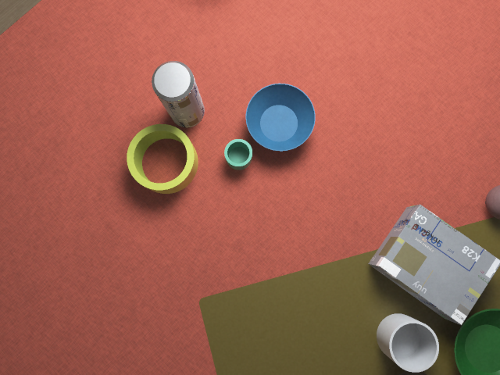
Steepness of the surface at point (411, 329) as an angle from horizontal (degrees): 0
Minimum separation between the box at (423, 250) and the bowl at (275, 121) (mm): 180
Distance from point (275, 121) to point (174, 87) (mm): 183
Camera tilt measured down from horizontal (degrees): 83
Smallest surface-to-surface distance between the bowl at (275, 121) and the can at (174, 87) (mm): 65
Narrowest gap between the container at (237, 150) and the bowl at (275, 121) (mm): 11
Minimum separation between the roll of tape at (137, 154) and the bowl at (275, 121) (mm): 83
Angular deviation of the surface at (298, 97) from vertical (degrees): 29
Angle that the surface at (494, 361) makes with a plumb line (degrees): 90
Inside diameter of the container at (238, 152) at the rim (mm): 32
